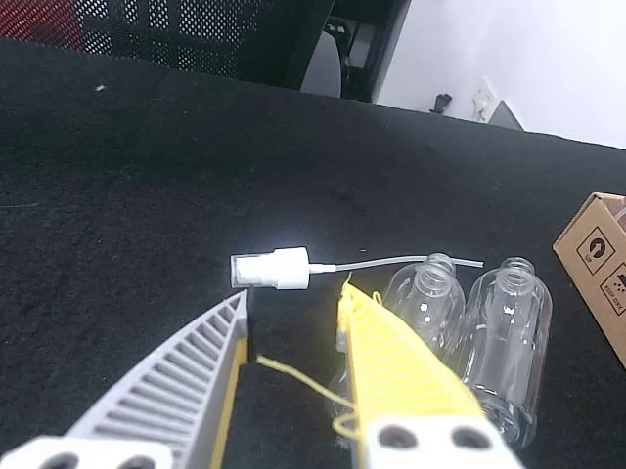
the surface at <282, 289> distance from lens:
25.4 centimetres.
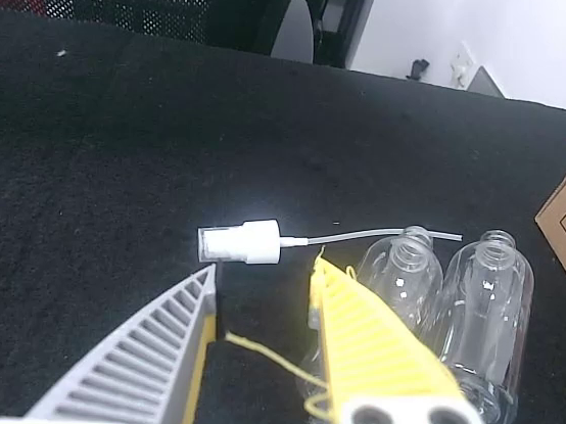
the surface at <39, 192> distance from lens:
25.7 centimetres.
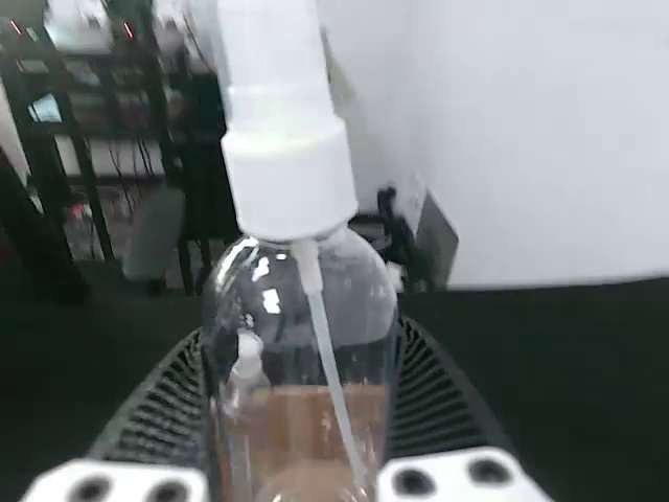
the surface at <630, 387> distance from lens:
38.1 centimetres.
